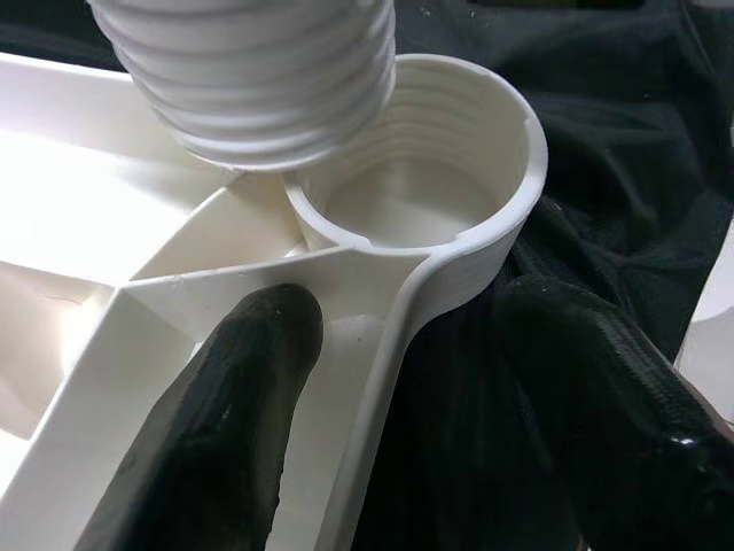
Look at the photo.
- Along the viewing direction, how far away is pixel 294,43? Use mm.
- 73 millimeters.
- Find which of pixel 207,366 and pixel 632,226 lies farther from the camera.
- Pixel 632,226.
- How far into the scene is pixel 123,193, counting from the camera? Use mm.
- 151 millimeters.
